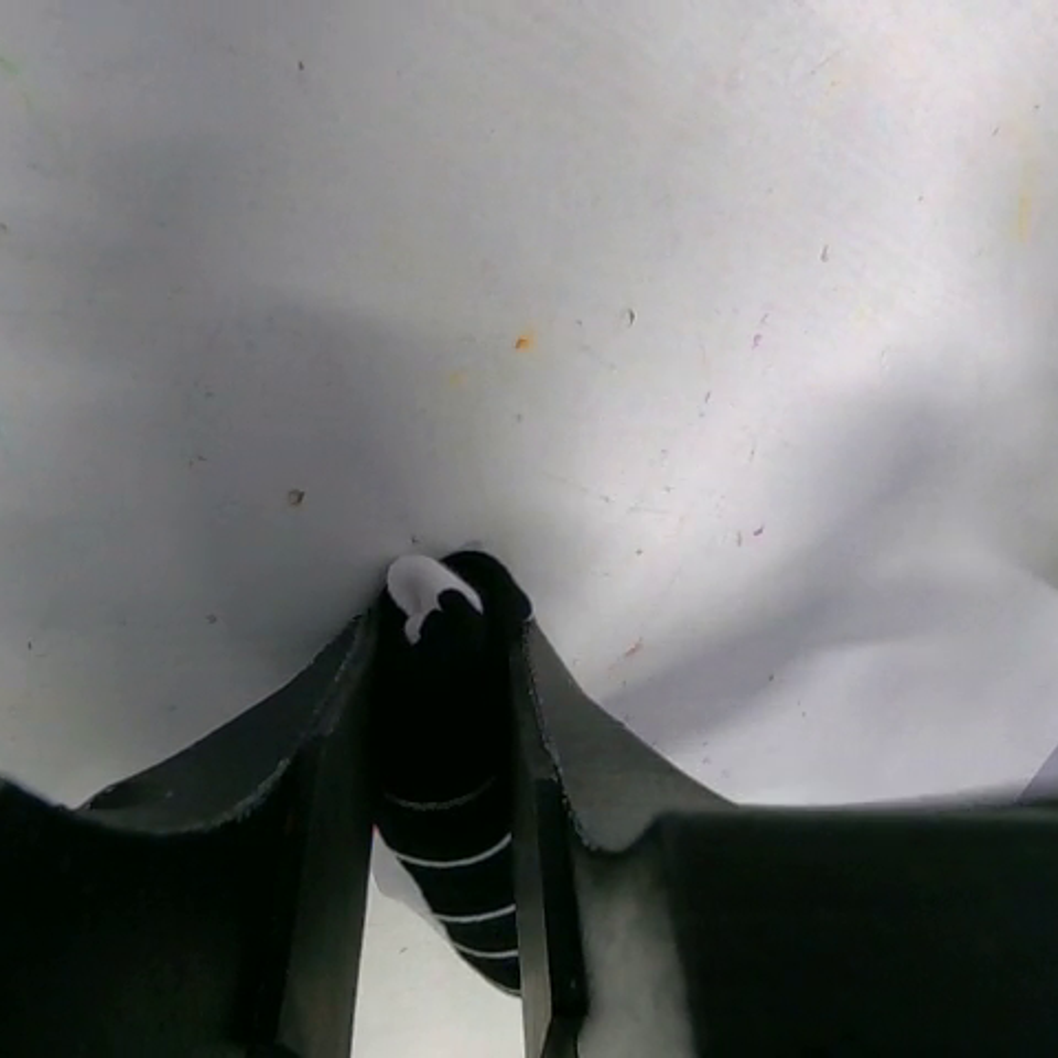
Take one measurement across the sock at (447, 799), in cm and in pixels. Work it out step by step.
Physical size ≈ 7.1 cm
Endpoints: (445, 936), (452, 555)
Size in the image = √((452 − 445)² + (936 − 555)²) = 381 px
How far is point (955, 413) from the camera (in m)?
0.23
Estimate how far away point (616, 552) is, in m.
0.18
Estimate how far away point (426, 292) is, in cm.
12.3
